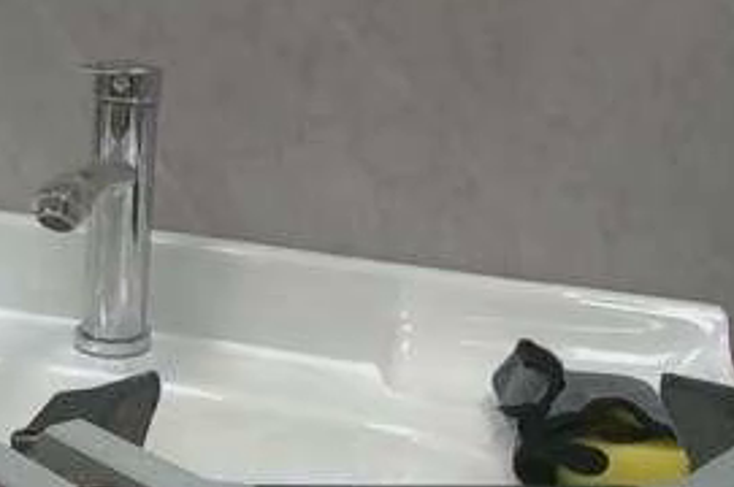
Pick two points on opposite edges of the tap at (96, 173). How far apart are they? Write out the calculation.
Physical size ≈ 19.4 cm
Edges: (88, 352), (101, 63)
Size in pixels = √((101 - 88)² + (352 - 63)²) = 289 px
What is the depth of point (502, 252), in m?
0.75
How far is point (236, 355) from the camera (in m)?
0.72
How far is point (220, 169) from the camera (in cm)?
76.5
